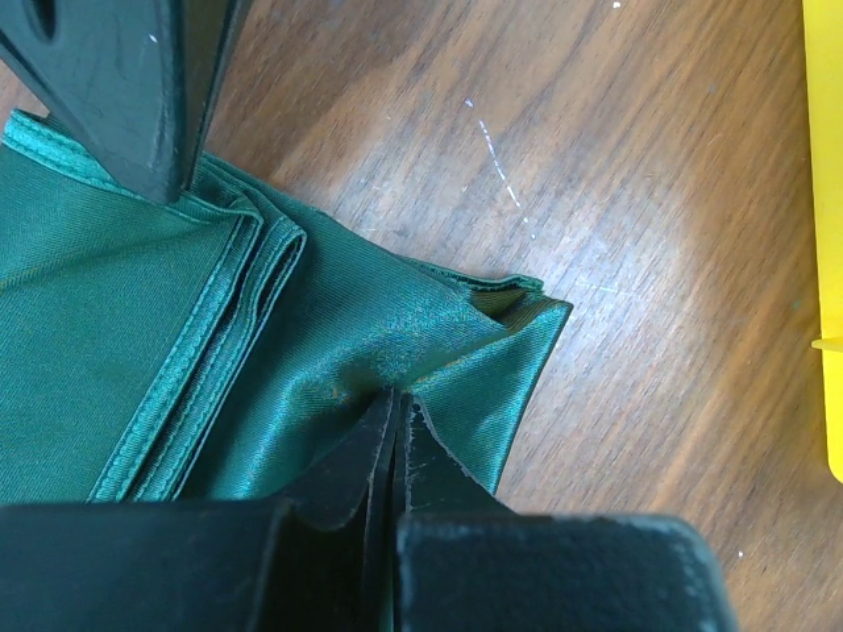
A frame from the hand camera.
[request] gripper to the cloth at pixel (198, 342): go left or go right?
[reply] Left!
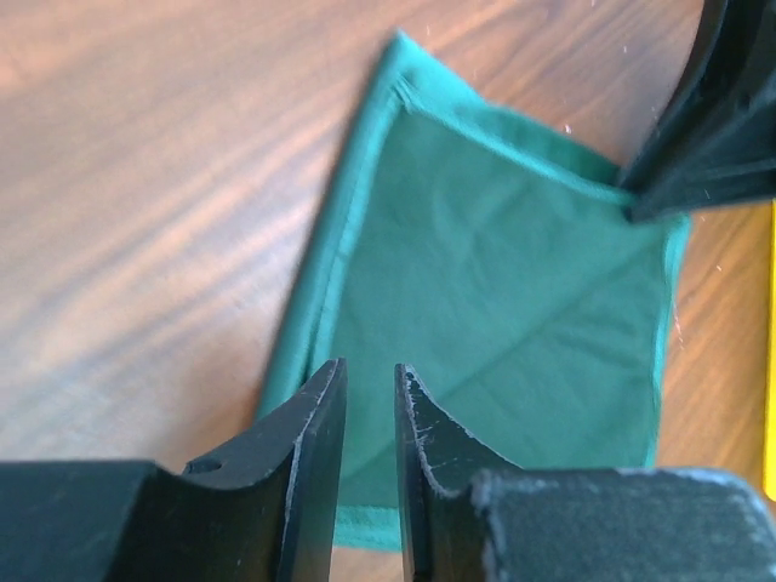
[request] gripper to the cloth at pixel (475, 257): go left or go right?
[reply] Right!
